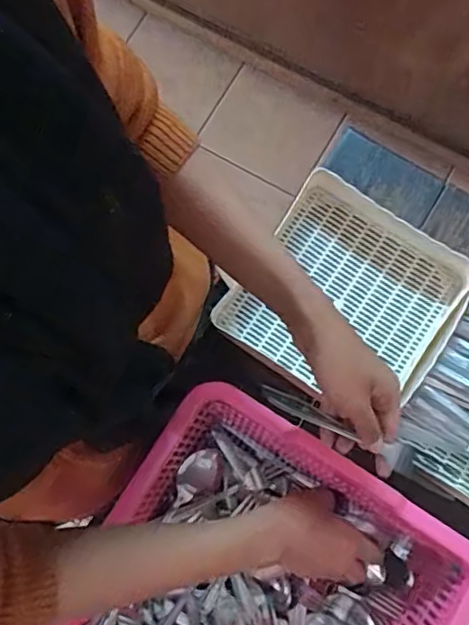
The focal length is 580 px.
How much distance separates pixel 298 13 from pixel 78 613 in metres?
1.180

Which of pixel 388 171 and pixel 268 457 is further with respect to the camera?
pixel 388 171

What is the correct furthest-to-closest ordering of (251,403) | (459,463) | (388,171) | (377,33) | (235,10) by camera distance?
(235,10) > (377,33) > (388,171) > (459,463) > (251,403)

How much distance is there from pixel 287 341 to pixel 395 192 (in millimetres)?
243

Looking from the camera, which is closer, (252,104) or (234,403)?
(234,403)

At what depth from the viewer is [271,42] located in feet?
4.276

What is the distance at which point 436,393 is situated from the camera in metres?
0.621

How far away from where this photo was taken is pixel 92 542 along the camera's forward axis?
412 mm

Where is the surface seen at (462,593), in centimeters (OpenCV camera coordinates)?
(20.3, 25.1, 51.3)

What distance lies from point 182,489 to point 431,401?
0.916 feet

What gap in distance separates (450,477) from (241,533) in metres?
0.262

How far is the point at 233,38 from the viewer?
1.338m

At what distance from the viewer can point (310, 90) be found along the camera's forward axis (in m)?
1.369

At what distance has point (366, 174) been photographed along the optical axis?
701mm

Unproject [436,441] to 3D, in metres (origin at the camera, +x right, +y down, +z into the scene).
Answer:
(0.215, 0.138, 0.612)

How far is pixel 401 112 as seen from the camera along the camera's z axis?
128.8cm

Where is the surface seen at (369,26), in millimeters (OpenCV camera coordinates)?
(268, -570, 1141)

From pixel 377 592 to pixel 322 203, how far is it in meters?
0.424

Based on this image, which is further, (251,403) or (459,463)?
(459,463)

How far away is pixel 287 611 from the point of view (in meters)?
0.584

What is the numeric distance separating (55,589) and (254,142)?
1.331 metres

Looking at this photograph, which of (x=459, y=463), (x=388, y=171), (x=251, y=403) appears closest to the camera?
(x=251, y=403)

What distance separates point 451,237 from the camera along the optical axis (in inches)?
26.51
